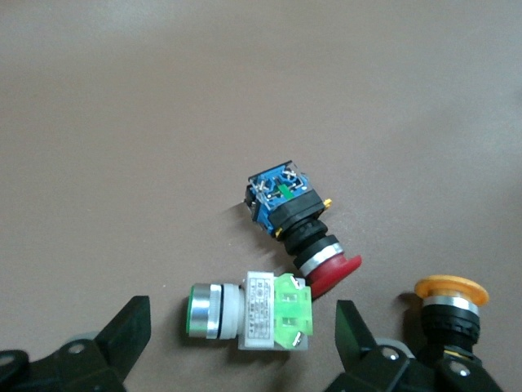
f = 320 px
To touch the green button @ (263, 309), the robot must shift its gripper 1.0 cm to the right, 0.9 cm up and 0.8 cm back.
